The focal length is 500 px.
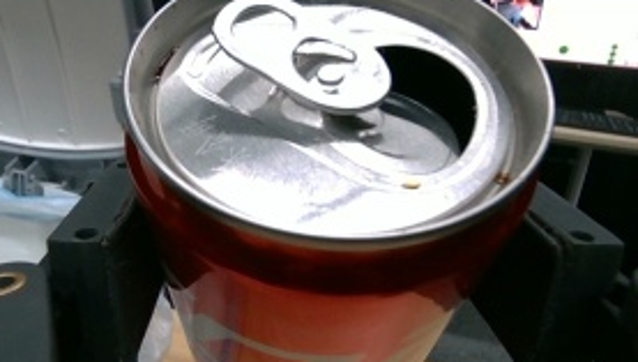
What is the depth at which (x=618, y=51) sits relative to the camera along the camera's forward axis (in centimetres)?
159.8

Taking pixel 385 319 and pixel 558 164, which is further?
pixel 558 164

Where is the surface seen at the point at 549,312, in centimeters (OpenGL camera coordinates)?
(3.4, -2.0, -7.9)

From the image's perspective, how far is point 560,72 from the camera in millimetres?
1741

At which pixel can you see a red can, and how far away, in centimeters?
[321,275], 6.3 centimeters

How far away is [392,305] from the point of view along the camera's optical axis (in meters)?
0.068

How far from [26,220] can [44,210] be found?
0.056 feet

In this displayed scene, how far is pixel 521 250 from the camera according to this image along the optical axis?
3.36 inches

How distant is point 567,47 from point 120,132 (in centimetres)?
166.9

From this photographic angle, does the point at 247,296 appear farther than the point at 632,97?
No

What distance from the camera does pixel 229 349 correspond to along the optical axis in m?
0.082

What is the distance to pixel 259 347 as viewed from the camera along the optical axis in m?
0.077

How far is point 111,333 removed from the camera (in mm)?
72

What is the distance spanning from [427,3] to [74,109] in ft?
0.772

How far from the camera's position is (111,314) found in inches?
2.81

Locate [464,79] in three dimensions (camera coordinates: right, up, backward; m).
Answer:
(0.025, 0.018, -0.090)

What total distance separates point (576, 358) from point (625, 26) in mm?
1788

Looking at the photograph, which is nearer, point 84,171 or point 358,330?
point 358,330
